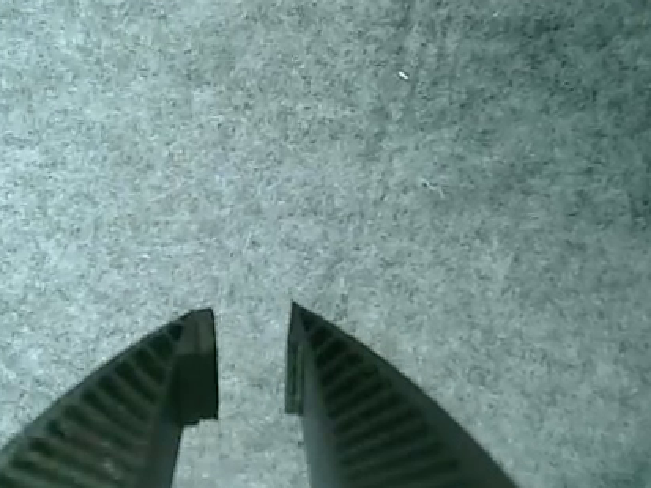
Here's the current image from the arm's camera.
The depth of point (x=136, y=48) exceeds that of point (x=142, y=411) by 12.9 centimetres.
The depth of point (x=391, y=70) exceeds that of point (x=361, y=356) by 10.9 centimetres.
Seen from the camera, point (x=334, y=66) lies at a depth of 23.2 centimetres.
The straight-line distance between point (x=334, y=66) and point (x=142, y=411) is 15.4 centimetres.
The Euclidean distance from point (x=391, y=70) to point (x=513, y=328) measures 9.4 centimetres.
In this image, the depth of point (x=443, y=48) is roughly 22.9 centimetres.
